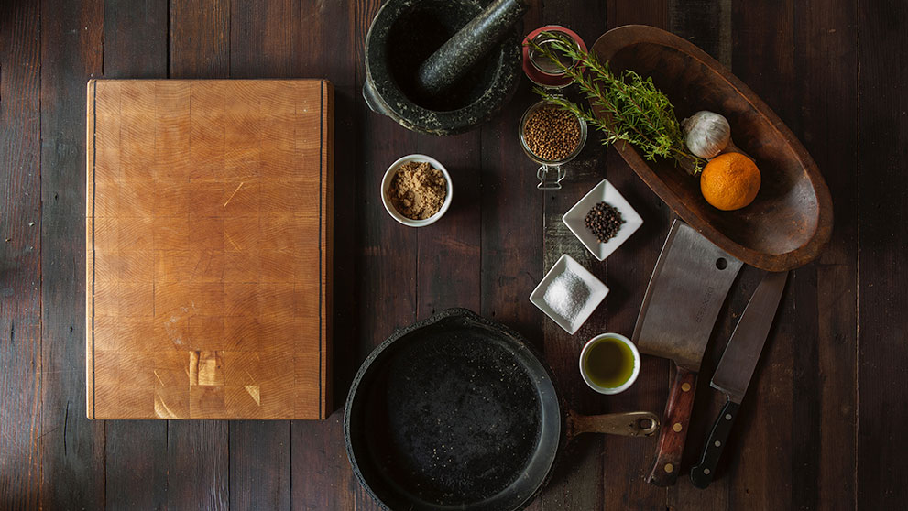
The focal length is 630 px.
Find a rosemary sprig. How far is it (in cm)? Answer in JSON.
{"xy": [620, 103], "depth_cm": 72.5}
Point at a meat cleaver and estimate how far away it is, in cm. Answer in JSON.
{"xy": [681, 328], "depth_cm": 76.4}
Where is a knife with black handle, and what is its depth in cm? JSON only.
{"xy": [738, 369], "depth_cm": 76.9}
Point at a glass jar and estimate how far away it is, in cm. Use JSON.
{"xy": [547, 166], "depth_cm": 76.0}
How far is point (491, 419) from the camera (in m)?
0.76
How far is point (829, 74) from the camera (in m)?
0.79
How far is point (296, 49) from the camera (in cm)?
78.2
